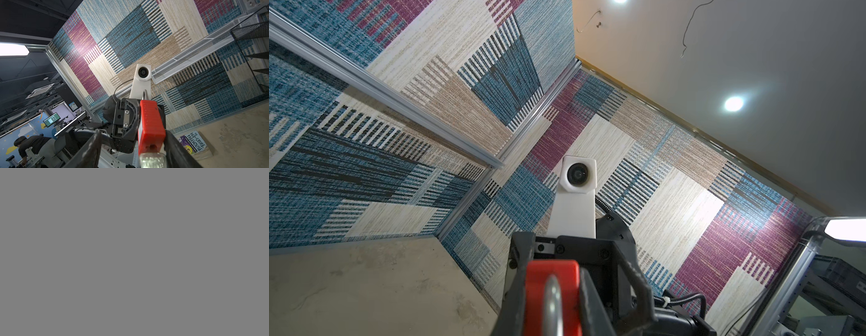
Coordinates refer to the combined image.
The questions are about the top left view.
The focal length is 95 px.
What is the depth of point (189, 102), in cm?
58.4
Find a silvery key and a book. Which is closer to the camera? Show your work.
Silvery key: at (151, 159), depth ≈ 8.7 cm
Book: at (193, 144), depth ≈ 45.5 cm
Depths: 8.7 < 45.5
Answer: silvery key
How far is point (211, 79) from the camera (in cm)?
52.6
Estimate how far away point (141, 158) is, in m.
0.090
